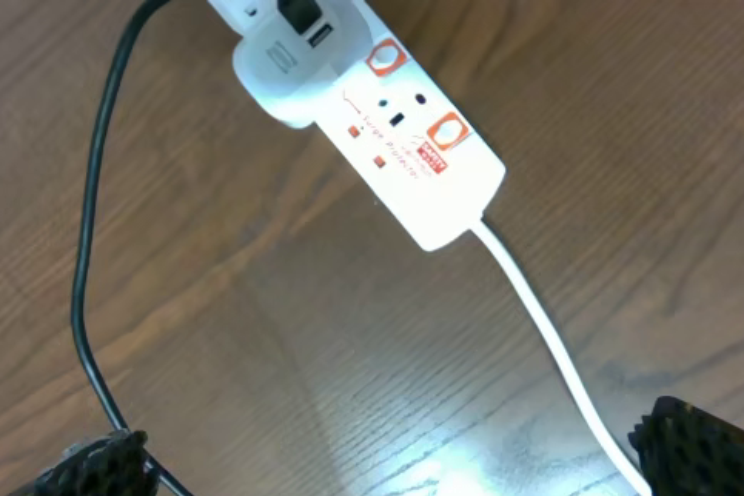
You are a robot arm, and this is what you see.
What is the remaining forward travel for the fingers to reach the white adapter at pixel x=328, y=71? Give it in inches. 7.8
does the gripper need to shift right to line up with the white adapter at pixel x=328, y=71 no
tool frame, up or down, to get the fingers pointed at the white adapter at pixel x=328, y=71 up
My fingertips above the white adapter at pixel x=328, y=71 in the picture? no
